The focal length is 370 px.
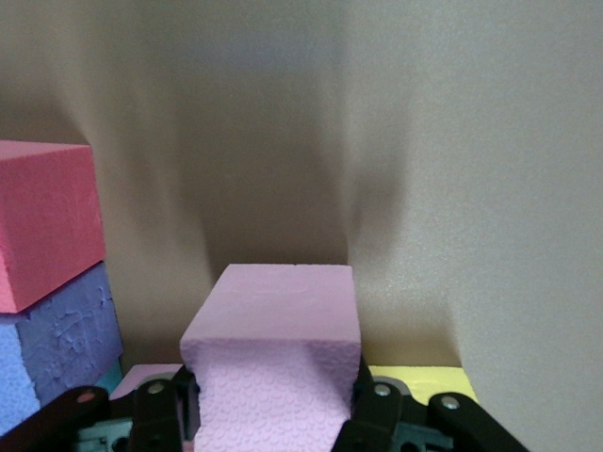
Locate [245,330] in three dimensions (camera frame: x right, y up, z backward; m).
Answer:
(-0.020, -0.033, -0.121)

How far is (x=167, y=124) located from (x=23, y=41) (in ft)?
0.25

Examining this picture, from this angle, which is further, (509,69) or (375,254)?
(375,254)

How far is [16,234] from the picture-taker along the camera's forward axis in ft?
0.47

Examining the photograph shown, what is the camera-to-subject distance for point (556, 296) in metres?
0.17

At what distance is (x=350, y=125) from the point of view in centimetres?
16.2

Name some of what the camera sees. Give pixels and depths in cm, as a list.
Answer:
- pink cube [274,363]: 11.9 cm

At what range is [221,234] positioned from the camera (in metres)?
0.19

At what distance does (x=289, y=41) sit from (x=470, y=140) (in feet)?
0.29

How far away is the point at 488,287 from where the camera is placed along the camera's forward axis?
6.96 inches

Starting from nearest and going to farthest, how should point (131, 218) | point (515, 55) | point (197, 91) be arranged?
point (515, 55) → point (197, 91) → point (131, 218)

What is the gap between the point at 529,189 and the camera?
161 mm

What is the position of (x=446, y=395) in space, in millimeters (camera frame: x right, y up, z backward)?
(43, -51, -110)

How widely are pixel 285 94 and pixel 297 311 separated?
94mm

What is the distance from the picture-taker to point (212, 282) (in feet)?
0.64

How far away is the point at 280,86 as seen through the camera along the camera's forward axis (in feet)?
0.53

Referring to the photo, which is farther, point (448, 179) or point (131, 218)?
point (131, 218)
